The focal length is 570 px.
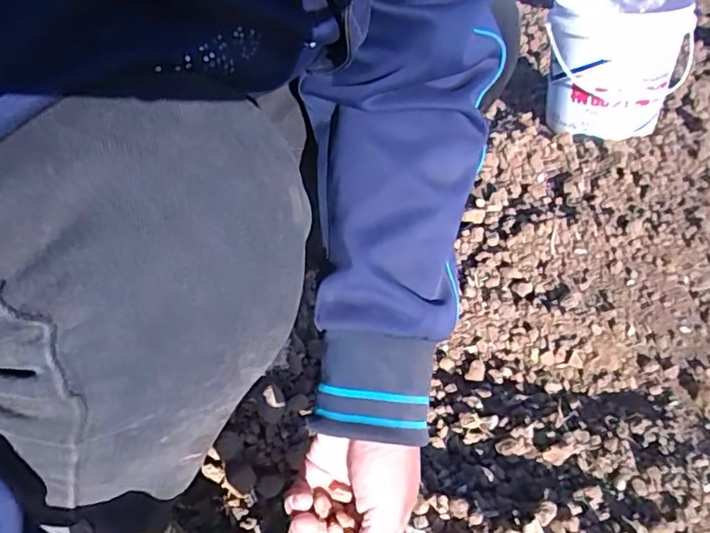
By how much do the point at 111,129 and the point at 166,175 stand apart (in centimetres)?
1.9

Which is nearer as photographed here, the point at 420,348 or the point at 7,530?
the point at 7,530

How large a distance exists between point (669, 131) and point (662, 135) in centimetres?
2.0

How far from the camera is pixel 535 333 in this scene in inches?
23.28

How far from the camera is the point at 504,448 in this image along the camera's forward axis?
0.487 m

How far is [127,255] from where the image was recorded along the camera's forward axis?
0.161 metres

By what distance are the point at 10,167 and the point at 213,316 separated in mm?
68

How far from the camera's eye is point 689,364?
577 mm

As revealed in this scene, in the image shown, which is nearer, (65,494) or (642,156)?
(65,494)

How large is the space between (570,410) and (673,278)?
24.5cm

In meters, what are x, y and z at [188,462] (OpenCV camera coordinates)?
(-0.078, 0.093, 0.270)

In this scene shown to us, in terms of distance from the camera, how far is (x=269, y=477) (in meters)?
0.494

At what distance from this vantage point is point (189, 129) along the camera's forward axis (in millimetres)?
169

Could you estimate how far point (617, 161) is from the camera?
802mm

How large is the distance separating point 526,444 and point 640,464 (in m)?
0.098

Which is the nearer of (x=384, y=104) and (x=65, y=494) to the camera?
(x=65, y=494)

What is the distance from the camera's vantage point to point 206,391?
0.618 feet

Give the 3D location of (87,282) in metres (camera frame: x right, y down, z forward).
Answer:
(-0.074, 0.005, 0.161)

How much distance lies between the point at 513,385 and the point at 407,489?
0.261 meters

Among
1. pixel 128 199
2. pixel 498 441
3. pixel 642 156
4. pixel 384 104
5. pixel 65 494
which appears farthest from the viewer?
pixel 642 156

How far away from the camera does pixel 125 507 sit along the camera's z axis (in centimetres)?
28.5

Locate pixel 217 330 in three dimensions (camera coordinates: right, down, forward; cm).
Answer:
(-4.2, 2.0, 17.7)

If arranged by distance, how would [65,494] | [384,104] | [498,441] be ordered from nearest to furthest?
[65,494], [384,104], [498,441]
